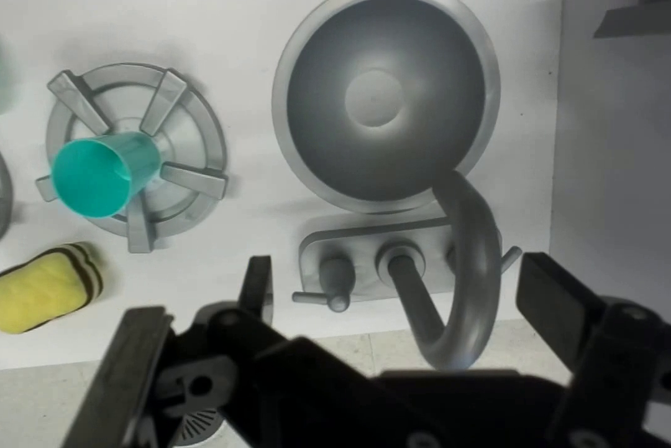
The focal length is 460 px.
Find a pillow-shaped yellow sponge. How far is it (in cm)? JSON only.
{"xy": [37, 289], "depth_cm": 34.2}
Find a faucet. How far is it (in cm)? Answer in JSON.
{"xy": [477, 280], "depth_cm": 18.3}
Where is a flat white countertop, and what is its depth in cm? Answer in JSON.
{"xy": [254, 125], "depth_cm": 34.4}
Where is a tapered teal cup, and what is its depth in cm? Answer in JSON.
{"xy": [136, 158], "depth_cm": 30.1}
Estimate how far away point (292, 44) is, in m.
0.322
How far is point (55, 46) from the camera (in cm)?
32.7
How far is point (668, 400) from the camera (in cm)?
12.0
